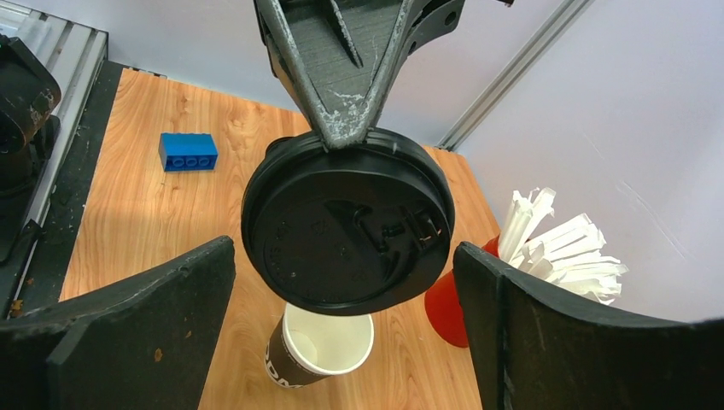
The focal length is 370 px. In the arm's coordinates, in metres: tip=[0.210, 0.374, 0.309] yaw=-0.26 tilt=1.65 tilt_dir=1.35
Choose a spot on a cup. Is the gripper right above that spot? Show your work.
Cup: at (320, 343)
Going straight down, the gripper lands at: (343, 247)
Gap right in the image ≈ 0.078 m, after correcting for the viewing angle (in raw pixels, the point is left of the landing spot)
Gap up in the image ≈ 0.055 m, after correcting for the viewing angle (in raw pixels, the point is below the landing spot)
Image right, in the arm's axes = (cos(yaw), sin(yaw)) = (cos(-0.26), sin(-0.26)) = (0.966, -0.257)
Image up, in the arm's axes = (-sin(yaw), cos(yaw)) = (0.257, 0.966)
Move = gap right × image right + gap up × image up = 0.078 × (0.966, -0.257) + 0.055 × (0.257, 0.966) = (0.089, 0.033) m
Goal = tip + move = (0.210, 0.374) + (0.089, 0.033) = (0.299, 0.407) m
Distance to move = √(0.089² + 0.033²) = 0.095 m
Lined up (within 0.02 m)? 0.095 ≥ 0.02, so no
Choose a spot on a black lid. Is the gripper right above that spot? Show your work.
Black lid: at (347, 213)
Going straight down, the gripper lands at: (343, 247)
Gap right in the image ≈ -0.008 m
Gap up in the image ≈ -0.003 m
Image right, in the arm's axes = (cos(yaw), sin(yaw)) = (cos(-0.26), sin(-0.26)) = (0.966, -0.257)
Image up, in the arm's axes = (-sin(yaw), cos(yaw)) = (0.257, 0.966)
Move = gap right × image right + gap up × image up = -0.008 × (0.966, -0.257) + (-0.003) × (0.257, 0.966) = (-0.008, -0.001) m
Goal = tip + move = (0.210, 0.374) + (-0.008, -0.001) = (0.202, 0.373) m
Distance to move = √((-0.008)² + (-0.001)²) = 0.008 m
Lined up (within 0.02 m)? 0.008 < 0.02, so yes
